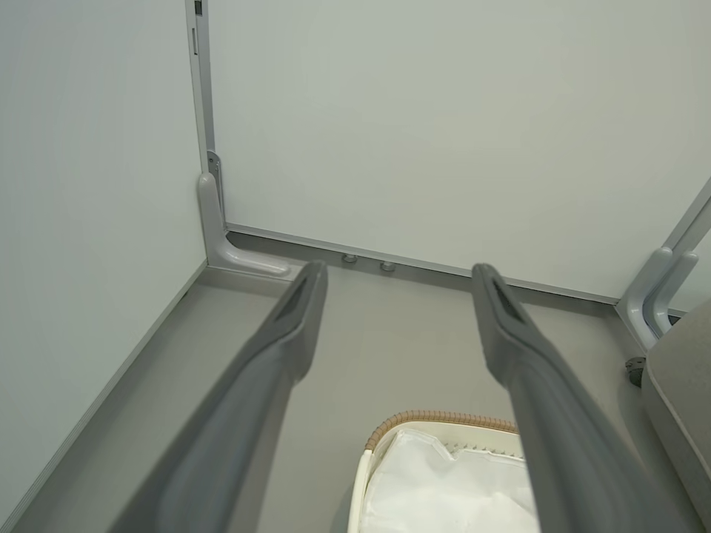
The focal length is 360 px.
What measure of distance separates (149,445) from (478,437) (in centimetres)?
45.1

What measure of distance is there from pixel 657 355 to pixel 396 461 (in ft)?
1.650

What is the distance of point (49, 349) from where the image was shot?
385mm

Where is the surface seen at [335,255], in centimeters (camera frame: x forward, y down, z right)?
(91.4, -2.8, -4.7)

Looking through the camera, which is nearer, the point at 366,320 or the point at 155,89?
the point at 155,89

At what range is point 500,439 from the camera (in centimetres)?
44.5

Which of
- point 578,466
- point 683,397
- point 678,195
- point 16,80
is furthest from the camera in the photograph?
point 678,195

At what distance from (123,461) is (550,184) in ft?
2.716

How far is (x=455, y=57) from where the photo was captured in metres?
0.563

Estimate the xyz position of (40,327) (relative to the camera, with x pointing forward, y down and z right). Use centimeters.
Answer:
(36.7, 6.0, -30.7)

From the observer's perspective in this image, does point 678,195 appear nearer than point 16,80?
No

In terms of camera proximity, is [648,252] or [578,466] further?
[648,252]

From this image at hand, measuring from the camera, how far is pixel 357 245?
0.807 m

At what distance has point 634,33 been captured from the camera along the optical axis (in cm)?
50.2

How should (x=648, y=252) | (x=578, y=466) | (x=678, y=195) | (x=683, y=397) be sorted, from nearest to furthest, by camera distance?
(x=578, y=466)
(x=683, y=397)
(x=678, y=195)
(x=648, y=252)

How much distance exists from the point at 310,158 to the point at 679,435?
30.83 inches

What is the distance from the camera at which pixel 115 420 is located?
0.547 meters

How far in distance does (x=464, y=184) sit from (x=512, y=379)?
2.192 feet

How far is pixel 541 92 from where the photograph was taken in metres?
0.575

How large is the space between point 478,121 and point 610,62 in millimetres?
227

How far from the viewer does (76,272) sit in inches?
15.69

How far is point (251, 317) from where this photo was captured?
28.58 inches

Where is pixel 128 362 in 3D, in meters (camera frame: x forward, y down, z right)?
(0.532, 0.135, -0.319)
